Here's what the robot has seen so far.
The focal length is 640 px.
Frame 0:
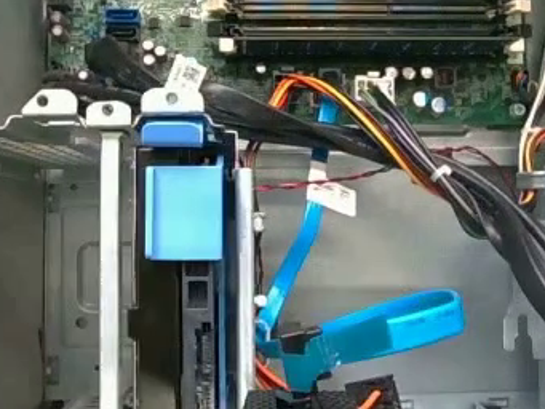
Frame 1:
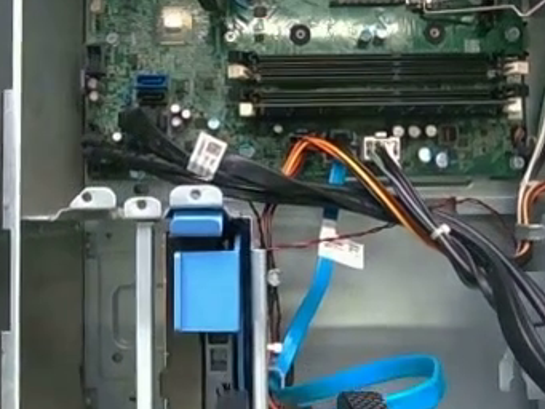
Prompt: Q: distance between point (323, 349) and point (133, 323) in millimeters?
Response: approximately 109 millimeters

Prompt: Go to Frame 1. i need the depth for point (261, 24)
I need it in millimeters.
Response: approximately 351 millimeters

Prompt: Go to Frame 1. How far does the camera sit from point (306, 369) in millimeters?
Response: approximately 366 millimeters

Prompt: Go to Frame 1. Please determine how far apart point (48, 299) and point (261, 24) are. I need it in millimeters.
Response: approximately 184 millimeters

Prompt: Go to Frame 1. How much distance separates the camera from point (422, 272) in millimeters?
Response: approximately 368 millimeters

